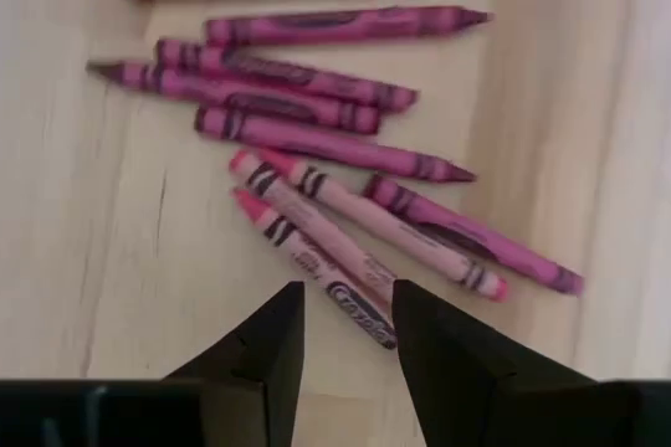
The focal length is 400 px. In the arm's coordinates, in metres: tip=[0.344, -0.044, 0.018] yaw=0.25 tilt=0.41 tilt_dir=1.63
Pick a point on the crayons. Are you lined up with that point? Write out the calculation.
Crayons: at (343, 198)
Where the gripper would land: (343, 286)
Error right in the picture ≈ -0.001 m
Error up in the picture ≈ 0.028 m
Picture right, in the arm's axes = (cos(yaw), sin(yaw)) = (cos(0.25), sin(0.25)) = (0.969, 0.247)
Picture up, in the arm's axes = (-sin(yaw), cos(yaw)) = (-0.247, 0.969)
Move = error right · picture right + error up · picture up = -0.001 · (0.969, 0.247) + 0.028 · (-0.247, 0.969) = (-0.008, 0.027) m
New position = tip + move = (0.344, -0.044) + (-0.008, 0.027) = (0.336, -0.017) m
Distance to move = √((-0.008)² + 0.027²) = 0.028 m
Lined up (within 0.02 m)? 0.028 ≥ 0.02, so no
